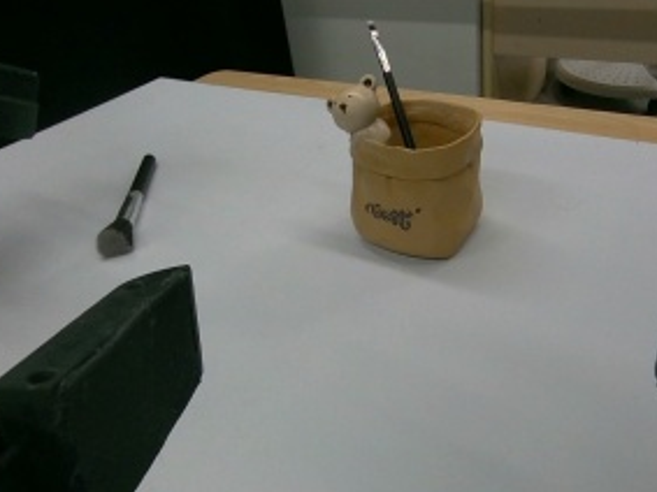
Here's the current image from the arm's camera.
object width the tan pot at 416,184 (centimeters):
7.4
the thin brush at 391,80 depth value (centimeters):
31.7
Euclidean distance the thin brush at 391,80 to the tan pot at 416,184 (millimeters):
81
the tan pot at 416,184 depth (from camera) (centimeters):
28.0
